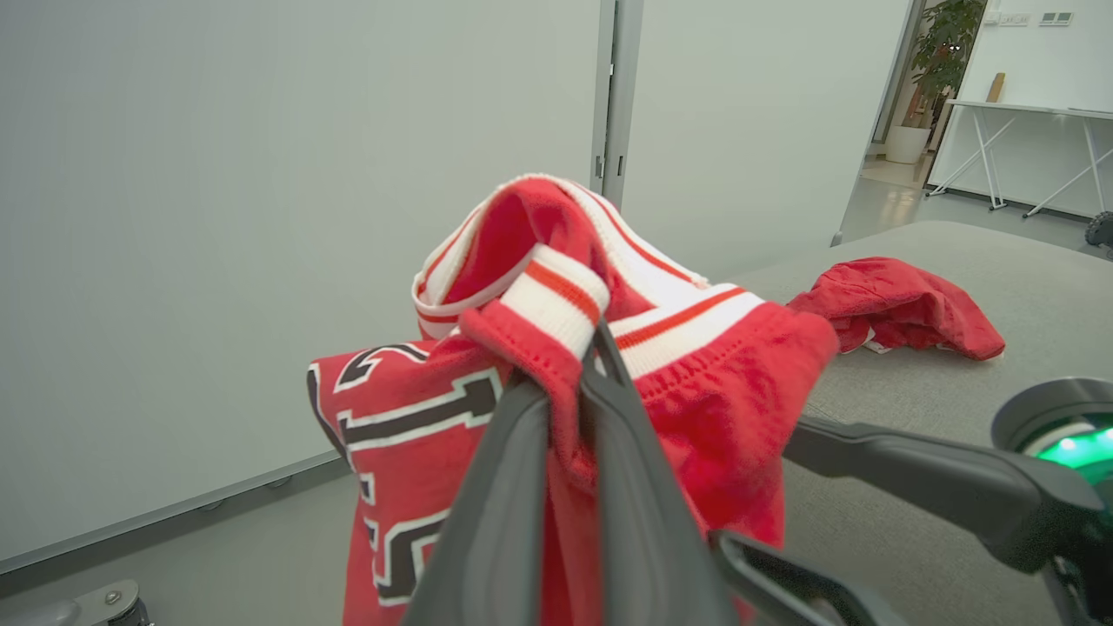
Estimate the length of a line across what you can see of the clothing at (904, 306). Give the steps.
Actual size: about 20.8 cm
Edge pixels: (791, 301), (981, 311)
Size in pixels = sqrt((981 - 791)^2 + (311 - 301)^2) = 190 px
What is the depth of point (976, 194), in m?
3.23
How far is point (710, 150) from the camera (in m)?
0.86
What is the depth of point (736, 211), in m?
0.99
